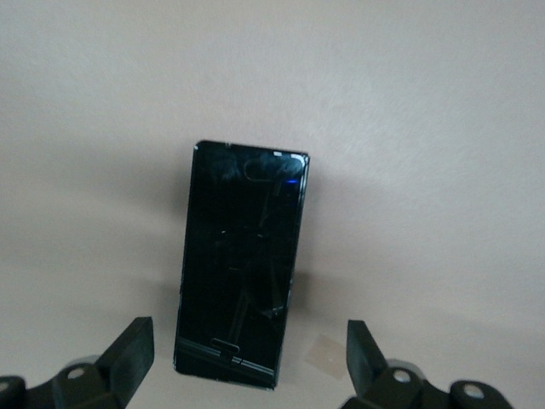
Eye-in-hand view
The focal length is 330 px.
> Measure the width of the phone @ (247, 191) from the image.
Approximately 62 millimetres
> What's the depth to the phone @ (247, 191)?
Approximately 178 millimetres
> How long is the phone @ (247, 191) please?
Approximately 138 millimetres
